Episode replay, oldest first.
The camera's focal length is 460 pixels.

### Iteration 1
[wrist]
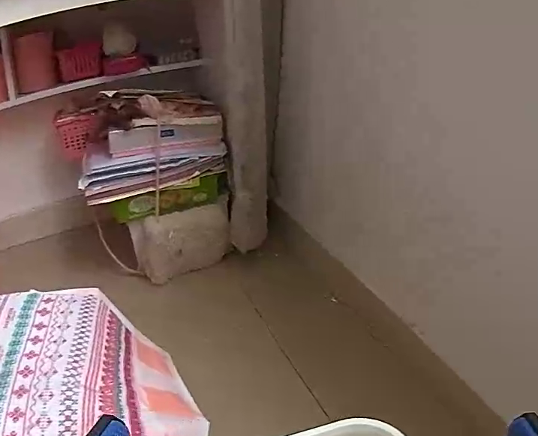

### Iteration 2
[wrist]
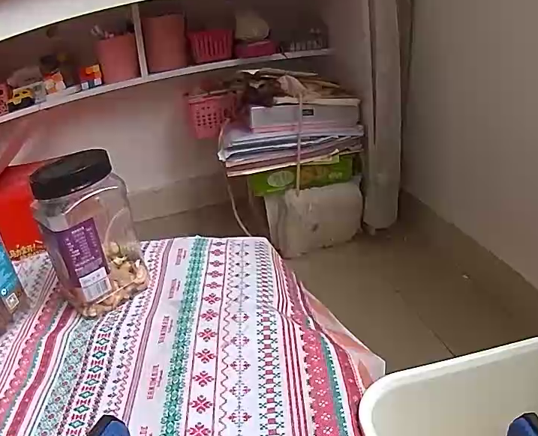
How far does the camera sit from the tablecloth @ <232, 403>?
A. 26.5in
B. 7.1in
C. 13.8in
C
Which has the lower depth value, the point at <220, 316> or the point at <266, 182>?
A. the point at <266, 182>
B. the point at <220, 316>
B
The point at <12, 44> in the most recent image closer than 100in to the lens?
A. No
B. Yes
B
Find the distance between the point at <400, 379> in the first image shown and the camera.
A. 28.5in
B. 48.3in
A
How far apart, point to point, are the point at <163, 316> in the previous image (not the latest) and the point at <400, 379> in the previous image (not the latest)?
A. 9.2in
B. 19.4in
B
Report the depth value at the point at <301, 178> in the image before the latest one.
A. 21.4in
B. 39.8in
B
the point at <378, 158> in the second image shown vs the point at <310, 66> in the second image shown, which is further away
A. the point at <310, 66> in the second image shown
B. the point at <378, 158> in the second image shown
A
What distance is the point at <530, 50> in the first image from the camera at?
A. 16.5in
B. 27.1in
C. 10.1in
A
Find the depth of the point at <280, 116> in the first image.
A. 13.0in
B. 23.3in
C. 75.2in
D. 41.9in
D
